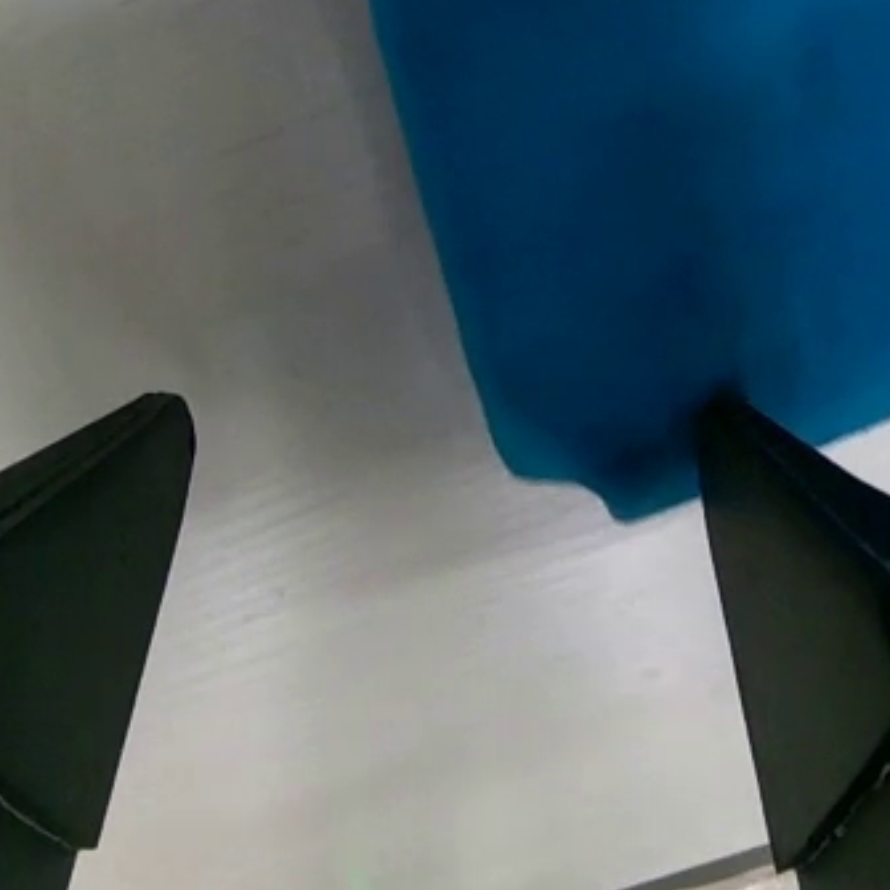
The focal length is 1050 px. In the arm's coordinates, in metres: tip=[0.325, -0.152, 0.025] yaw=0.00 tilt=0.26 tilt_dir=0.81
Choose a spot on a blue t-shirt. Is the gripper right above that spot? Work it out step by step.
Blue t-shirt: pixel (843, 57)
Where the gripper would land: (427, 362)
Offset right in the picture ≈ 0.051 m
Offset up in the picture ≈ 0.051 m
Picture right, in the arm's axes = (cos(yaw), sin(yaw)) = (cos(0.00), sin(0.00)) = (1.000, 0.000)
Picture up, in the arm's axes = (-sin(yaw), cos(yaw)) = (0.000, 1.000)
Move = offset right × picture right + offset up × picture up = 0.051 × (1.000, 0.000) + 0.051 × (0.000, 1.000) = (0.051, 0.051) m
Target = tip + move = (0.325, -0.152) + (0.051, 0.051) = (0.376, -0.101) m
Distance to move = √(0.051² + 0.051²) = 0.072 m
Lined up (within 0.02 m)? 0.072 ≥ 0.02, so no
